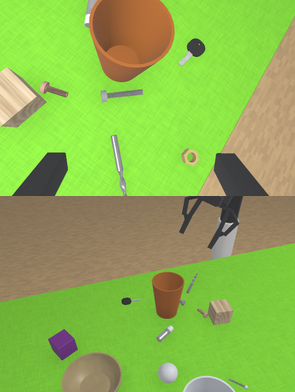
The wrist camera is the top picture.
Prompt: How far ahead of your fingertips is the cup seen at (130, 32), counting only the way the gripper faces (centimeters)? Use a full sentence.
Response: Along the tool axis, the cup seen at (130, 32) sits beyond the tool tip by 17.9cm.

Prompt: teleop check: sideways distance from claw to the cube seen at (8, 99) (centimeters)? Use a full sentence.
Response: Taken left-right from the claw, the cube seen at (8, 99) is located 13.5cm to the left.

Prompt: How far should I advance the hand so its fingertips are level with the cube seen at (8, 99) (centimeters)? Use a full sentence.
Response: Only counting the approach direction, the cube seen at (8, 99) is forward of the fingertip plane by 10.7cm.

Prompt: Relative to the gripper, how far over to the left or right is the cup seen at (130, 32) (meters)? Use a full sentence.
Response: The arm's lateral step to align the jaws with the cup seen at (130, 32) is 0.013m to the left.

